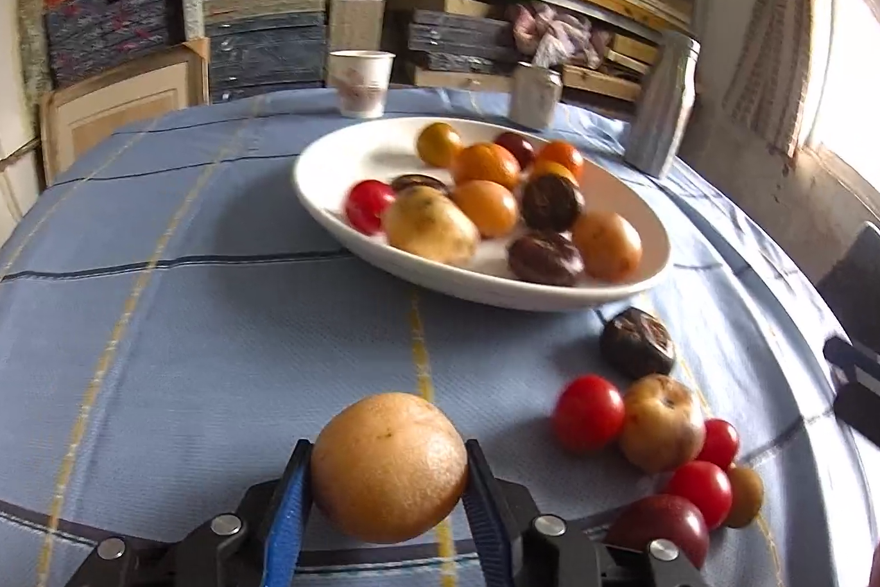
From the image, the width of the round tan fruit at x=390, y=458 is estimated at 43 mm.
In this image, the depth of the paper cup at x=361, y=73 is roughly 370 mm.
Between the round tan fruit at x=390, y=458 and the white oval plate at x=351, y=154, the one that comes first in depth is the round tan fruit.
